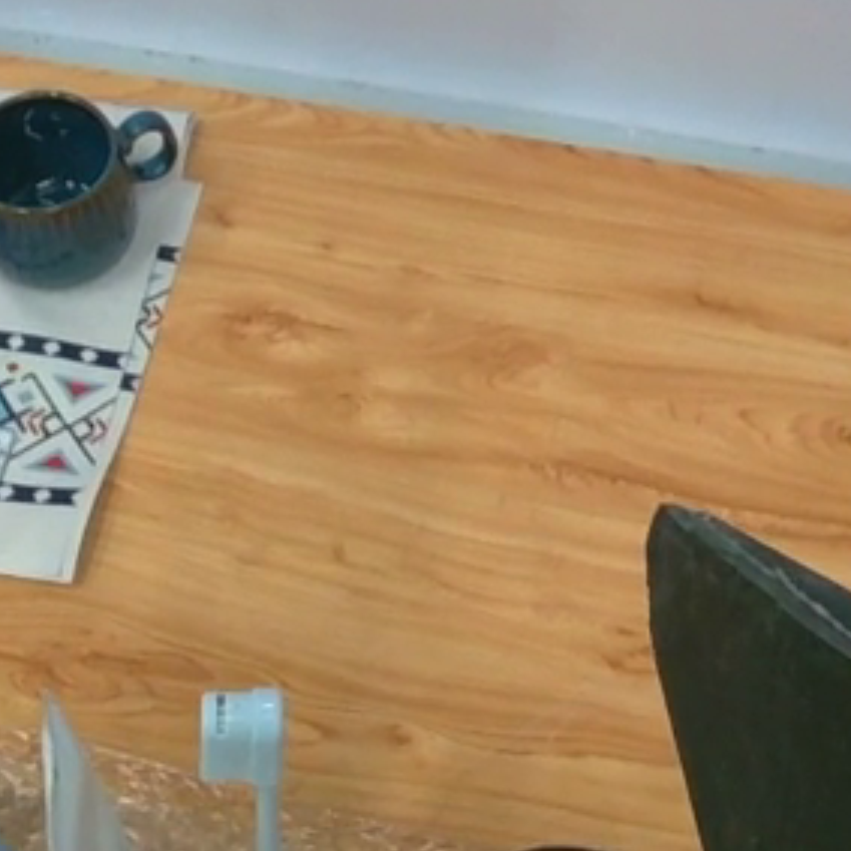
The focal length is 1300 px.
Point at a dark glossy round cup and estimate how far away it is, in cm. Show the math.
Pixel: (52, 169)
Opposite edges: (40, 283), (80, 97)
Apparent size = sqrt((80 - 40)^2 + (283 - 97)^2) = 190 px
Actual size ≈ 9.0 cm
Distance = focal length * actual size / apparent size = 1300 * 9.0 / 190 = 61.6 cm
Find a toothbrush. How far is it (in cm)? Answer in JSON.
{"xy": [239, 717], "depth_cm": 32.7}
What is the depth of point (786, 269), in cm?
64.3
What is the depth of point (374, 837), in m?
0.496
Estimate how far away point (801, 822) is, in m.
0.104
